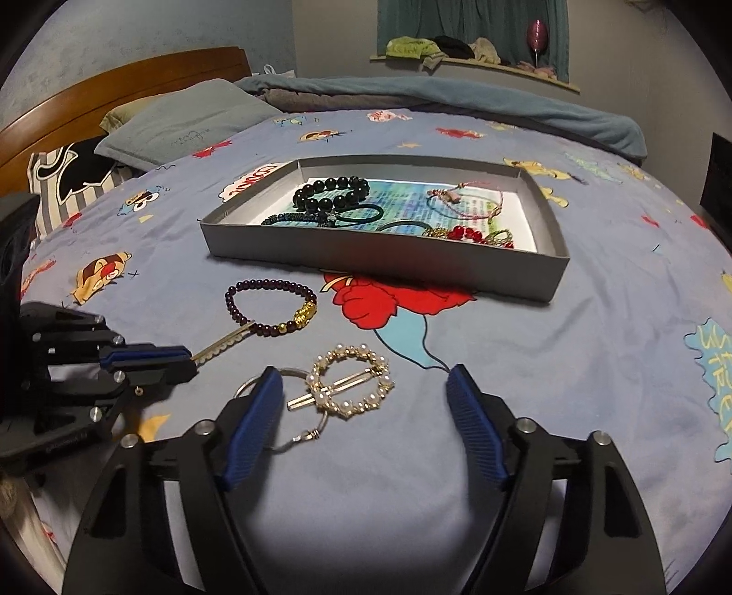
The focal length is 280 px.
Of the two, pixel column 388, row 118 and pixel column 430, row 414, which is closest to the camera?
pixel column 430, row 414
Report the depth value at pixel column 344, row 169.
336 millimetres
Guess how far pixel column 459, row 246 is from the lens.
155 millimetres
